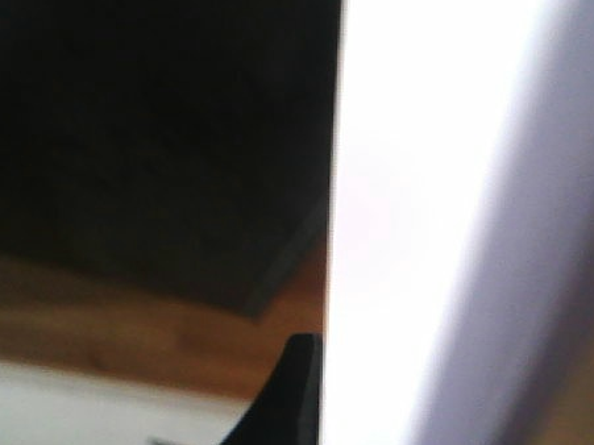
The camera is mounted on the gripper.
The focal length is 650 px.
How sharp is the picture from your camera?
It is very blurry, with no crisp detail anywhere.

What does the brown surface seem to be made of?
It looks like wood, though the blur makes it hard to be certain.

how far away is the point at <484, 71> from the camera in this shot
about 4.2 cm

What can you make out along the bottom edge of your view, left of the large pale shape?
a dark, blurry object

